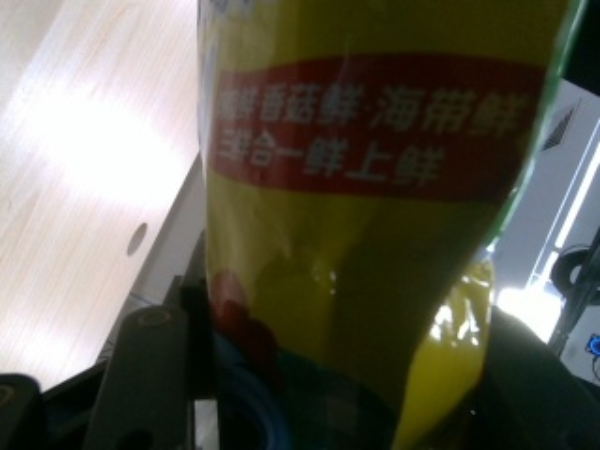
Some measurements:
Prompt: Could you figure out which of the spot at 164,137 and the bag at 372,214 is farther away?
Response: It would be the spot at 164,137.

